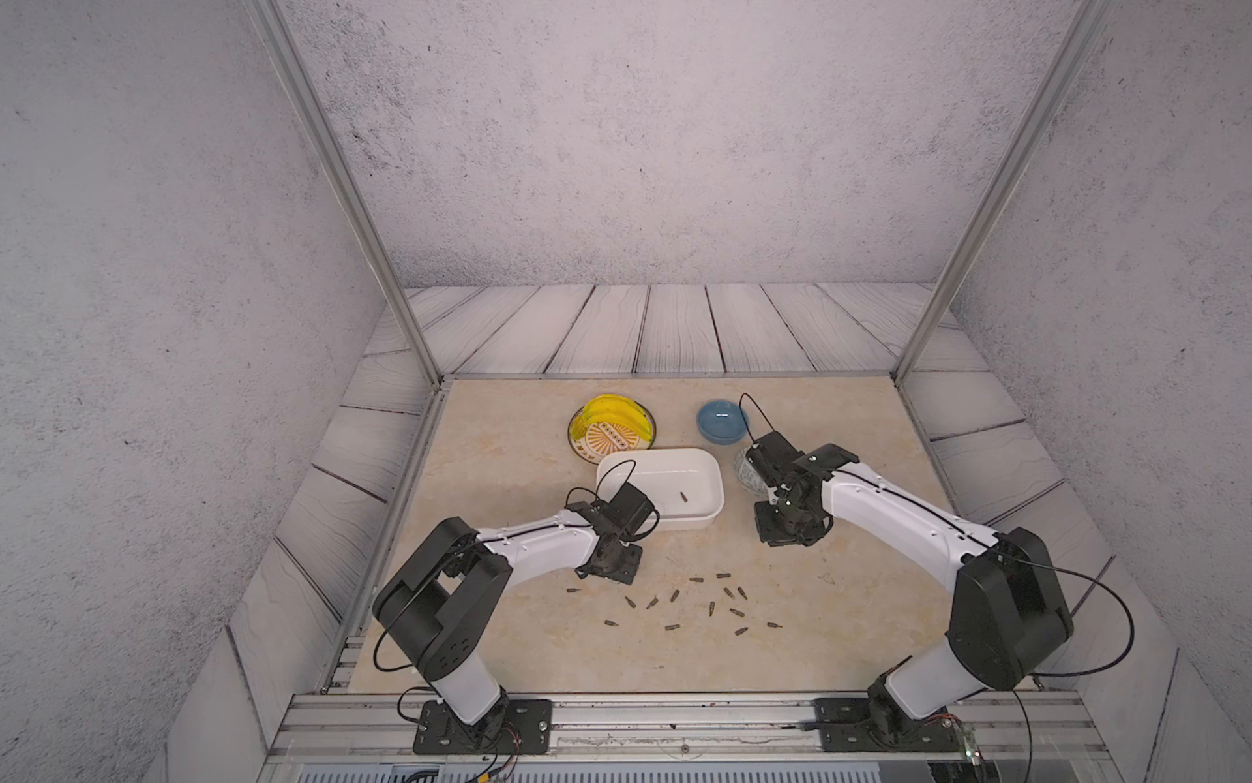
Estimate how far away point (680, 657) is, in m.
0.815
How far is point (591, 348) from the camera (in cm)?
120.4
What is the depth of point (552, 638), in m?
0.835
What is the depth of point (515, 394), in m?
1.205
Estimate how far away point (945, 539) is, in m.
0.483
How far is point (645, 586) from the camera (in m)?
0.889
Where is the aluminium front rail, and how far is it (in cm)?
(1013, 740), 73.9 cm
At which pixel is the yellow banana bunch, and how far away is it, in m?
(621, 408), 1.085 m
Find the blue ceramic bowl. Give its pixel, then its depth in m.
(721, 423), 1.120 m
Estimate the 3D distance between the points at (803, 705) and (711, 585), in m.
0.228
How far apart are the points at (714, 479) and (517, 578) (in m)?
0.544
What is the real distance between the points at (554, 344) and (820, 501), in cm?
78.3
